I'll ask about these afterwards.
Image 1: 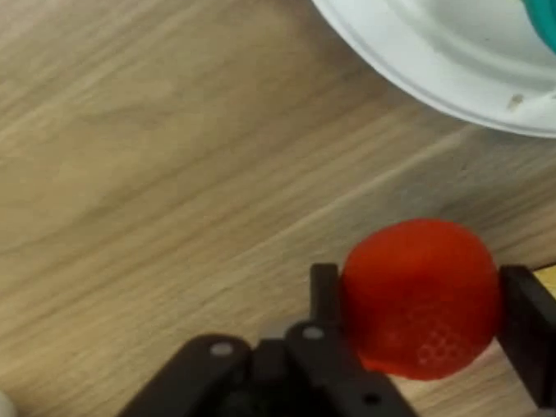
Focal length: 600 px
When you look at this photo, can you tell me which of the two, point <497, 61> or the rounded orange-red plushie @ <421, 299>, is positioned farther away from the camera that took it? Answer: point <497, 61>
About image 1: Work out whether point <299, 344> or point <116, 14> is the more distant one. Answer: point <116, 14>
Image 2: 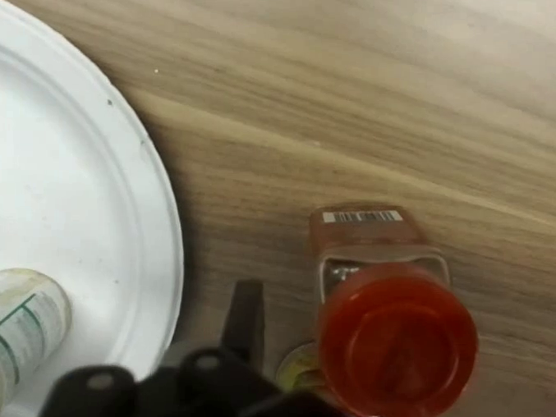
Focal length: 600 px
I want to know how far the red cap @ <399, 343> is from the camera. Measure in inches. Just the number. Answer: 6.3
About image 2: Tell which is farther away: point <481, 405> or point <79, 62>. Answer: point <481, 405>
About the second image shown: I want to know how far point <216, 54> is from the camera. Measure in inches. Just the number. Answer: 9.8
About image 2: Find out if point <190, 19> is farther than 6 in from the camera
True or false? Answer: True
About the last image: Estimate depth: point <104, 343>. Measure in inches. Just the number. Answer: 10.6
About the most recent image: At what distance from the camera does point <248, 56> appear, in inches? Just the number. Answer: 9.8
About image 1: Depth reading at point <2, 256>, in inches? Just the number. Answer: 9.5
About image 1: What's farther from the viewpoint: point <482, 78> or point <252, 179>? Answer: point <252, 179>
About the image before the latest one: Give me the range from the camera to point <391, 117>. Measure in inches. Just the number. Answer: 8.3
